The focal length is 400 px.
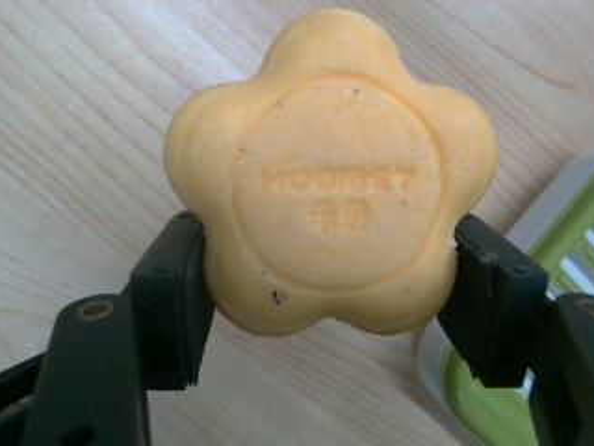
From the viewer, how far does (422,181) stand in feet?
0.231

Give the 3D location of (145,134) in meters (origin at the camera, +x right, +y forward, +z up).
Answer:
(-0.058, 0.154, 0.034)

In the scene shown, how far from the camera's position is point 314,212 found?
7.0 centimetres

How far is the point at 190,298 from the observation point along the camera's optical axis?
0.072 m

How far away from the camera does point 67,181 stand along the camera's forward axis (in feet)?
0.495

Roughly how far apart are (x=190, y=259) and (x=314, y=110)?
0.034 meters

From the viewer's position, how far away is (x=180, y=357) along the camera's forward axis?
0.070 m

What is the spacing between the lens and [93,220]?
0.153 meters

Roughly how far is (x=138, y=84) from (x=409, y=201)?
12.5cm

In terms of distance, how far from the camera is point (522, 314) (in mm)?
71

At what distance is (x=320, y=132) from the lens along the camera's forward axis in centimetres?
6.7

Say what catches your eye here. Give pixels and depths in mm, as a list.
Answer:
- flower-shaped orange soap (331, 171): 69 mm

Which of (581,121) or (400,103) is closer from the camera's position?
(400,103)

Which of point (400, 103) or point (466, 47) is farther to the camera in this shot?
point (466, 47)

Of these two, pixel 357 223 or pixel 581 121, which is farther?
pixel 581 121

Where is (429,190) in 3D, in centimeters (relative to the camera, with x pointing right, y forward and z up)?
(2.3, 7.1, 0.6)

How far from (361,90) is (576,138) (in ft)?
0.519
